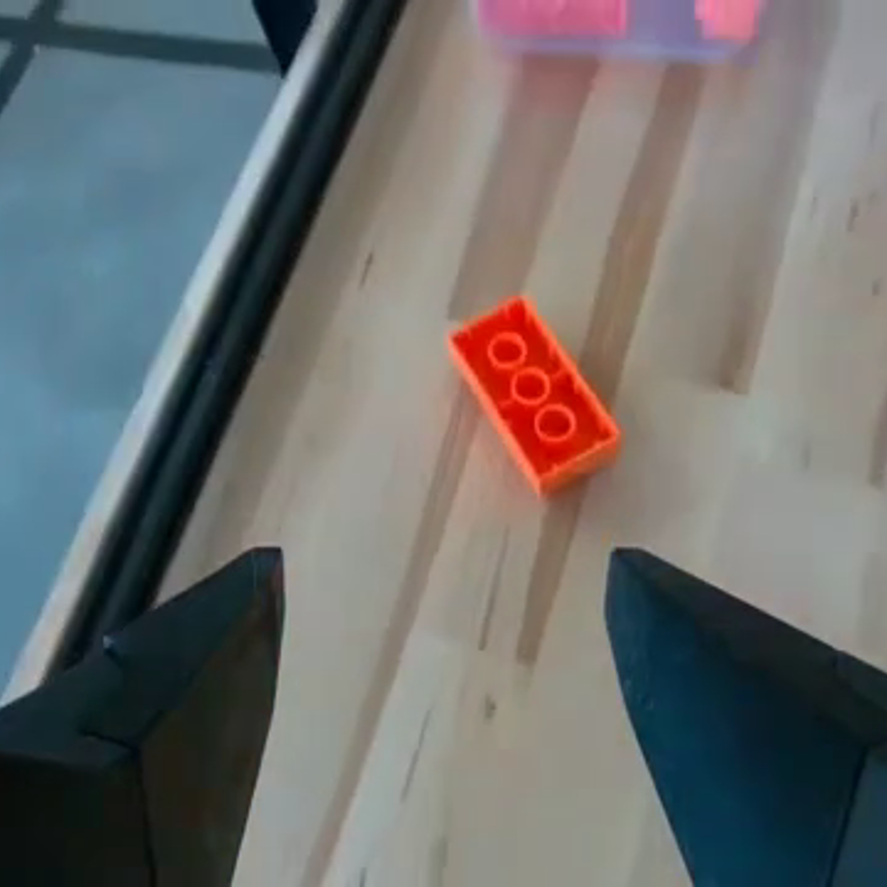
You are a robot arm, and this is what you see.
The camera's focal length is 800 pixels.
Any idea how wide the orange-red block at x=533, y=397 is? Side to side, the width of the orange-red block at x=533, y=397 is about 3.5 centimetres.
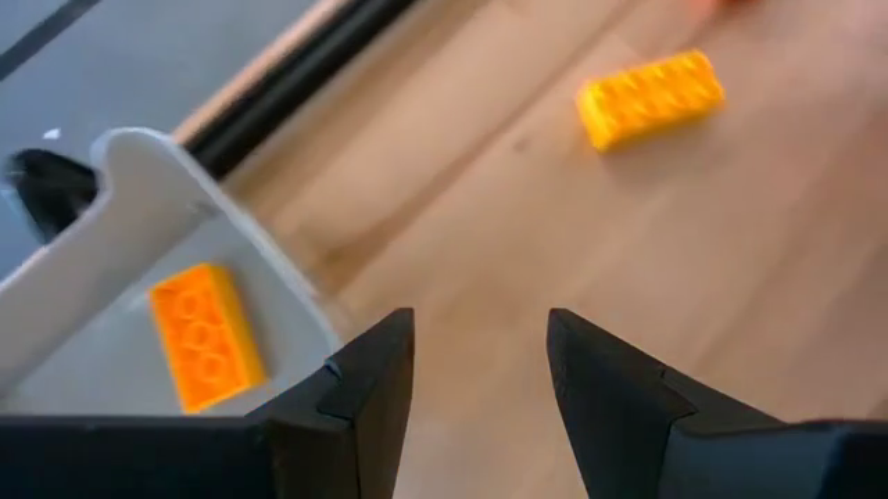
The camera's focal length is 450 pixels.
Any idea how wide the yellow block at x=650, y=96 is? Side to side, the width of the yellow block at x=650, y=96 is about 3.6 centimetres.
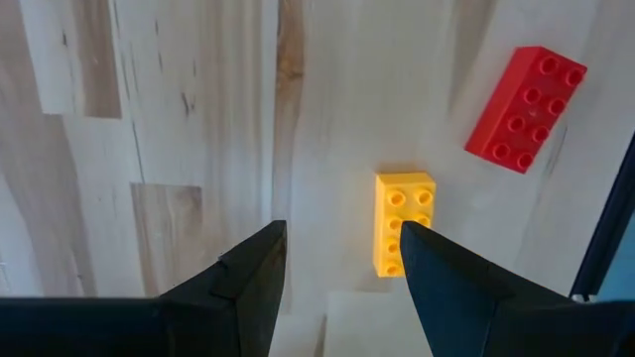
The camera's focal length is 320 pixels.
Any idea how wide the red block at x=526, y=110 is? Side to side, the width of the red block at x=526, y=110 is about 3.7 centimetres.
